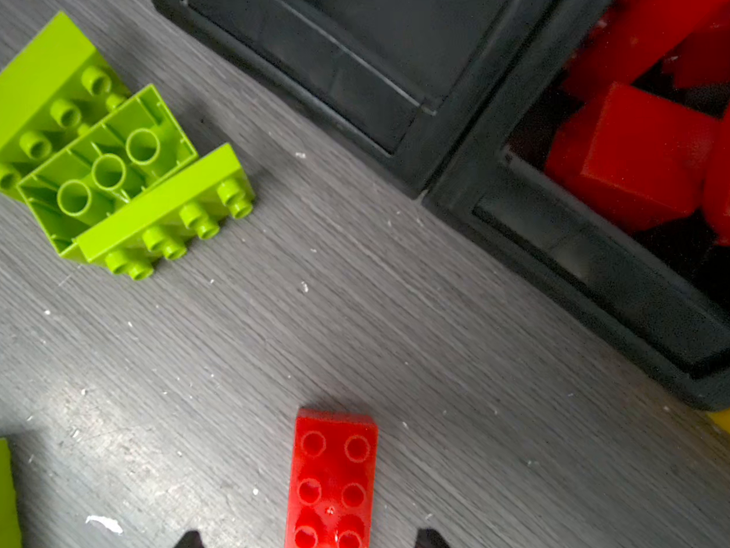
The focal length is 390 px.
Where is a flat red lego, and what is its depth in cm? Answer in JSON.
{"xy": [329, 505], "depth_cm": 14.5}
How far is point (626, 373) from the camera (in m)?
0.160
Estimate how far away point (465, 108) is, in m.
0.110
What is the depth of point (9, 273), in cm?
17.1
